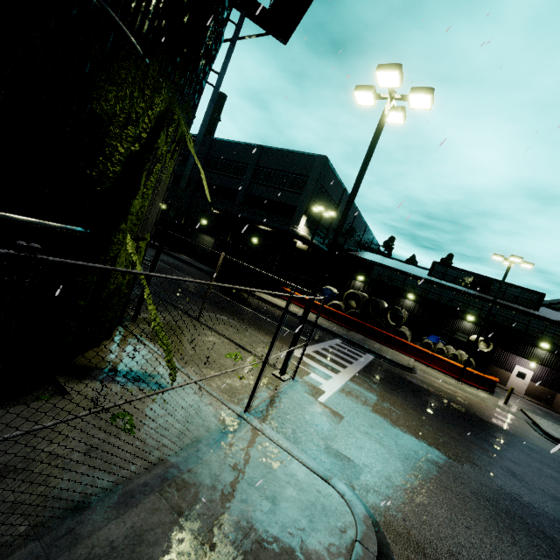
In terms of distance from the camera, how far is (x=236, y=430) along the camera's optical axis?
227 inches

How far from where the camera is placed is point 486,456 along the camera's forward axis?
32.8ft

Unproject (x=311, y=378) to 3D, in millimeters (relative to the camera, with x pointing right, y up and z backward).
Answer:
(1213, -3845, -10938)

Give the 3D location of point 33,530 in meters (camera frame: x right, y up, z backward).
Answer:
(-2.58, -2.63, -2.94)

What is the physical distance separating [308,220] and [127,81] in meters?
26.5

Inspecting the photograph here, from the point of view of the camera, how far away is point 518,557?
18.5 ft

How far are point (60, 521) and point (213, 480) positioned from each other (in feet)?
6.32

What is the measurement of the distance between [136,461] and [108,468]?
1.21 ft

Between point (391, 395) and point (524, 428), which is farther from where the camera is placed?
point (524, 428)

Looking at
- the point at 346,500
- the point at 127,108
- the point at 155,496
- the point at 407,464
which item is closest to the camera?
the point at 155,496

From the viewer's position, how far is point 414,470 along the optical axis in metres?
7.34

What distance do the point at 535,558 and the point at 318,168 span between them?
2805 cm

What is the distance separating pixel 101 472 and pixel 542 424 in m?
24.0

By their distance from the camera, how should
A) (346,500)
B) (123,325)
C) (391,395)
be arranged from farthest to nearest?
1. (391,395)
2. (123,325)
3. (346,500)

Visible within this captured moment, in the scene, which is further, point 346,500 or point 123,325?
point 123,325

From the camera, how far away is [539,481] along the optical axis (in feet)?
31.6

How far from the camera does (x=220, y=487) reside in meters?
4.30

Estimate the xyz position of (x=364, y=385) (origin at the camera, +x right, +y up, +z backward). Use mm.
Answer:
(3793, -4736, -12578)

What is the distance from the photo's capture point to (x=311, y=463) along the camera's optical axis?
18.4 feet

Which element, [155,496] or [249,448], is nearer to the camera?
[155,496]

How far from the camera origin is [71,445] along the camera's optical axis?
13.2ft

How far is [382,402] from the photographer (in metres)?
11.4

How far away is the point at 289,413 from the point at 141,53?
8.23m
